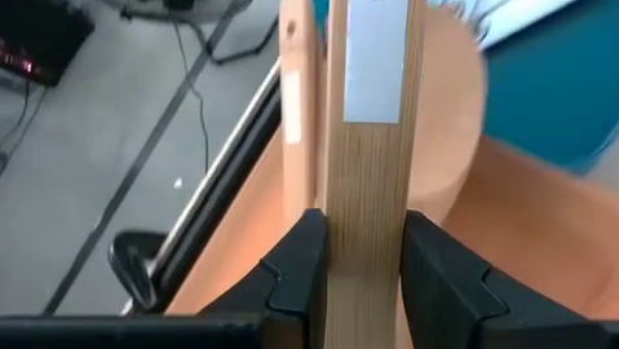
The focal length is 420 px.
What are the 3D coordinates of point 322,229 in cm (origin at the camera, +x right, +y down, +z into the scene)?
(0.3, 1.2, 9.3)

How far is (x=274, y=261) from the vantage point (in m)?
0.077

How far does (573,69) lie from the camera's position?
0.767 ft

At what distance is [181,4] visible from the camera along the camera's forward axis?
4.879ft

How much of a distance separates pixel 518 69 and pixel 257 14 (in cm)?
160.7

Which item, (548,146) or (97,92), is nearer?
(548,146)

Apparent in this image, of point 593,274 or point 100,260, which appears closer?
point 593,274

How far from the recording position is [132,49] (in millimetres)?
2132

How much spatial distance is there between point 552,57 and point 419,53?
0.204m

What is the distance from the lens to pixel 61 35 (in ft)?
7.799

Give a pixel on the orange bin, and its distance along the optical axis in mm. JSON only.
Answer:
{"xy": [543, 233], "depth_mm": 223}

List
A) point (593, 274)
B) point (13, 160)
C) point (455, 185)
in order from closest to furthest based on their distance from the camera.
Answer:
point (455, 185) → point (593, 274) → point (13, 160)

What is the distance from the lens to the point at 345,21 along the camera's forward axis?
85mm

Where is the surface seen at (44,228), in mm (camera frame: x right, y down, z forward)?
(-1333, 269, 2145)

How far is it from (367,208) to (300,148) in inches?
5.46

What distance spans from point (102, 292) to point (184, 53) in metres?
1.089

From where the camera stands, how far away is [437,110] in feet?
0.619

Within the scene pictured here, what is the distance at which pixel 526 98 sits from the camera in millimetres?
243
